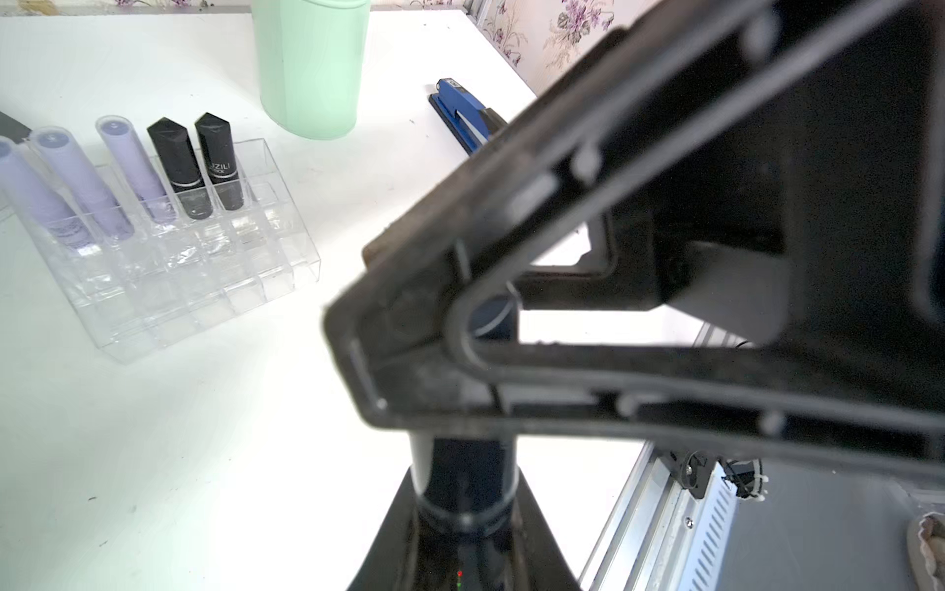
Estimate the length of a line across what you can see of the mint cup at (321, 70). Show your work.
Physical size ≈ 10.2 cm
Endpoints: (258, 70), (362, 70)
Size in the image = 362 - 258 = 104 px
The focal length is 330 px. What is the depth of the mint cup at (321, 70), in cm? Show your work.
Depth = focal length · physical size / size in the image = 330 · 10.2 / 104 = 32.4 cm
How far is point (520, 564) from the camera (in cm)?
6.2
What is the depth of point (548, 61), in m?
0.688
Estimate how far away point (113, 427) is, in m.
0.221
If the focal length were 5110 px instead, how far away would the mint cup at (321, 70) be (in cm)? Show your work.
Depth = focal length · physical size / size in the image = 5110 · 10.2 / 104 = 501.2 cm
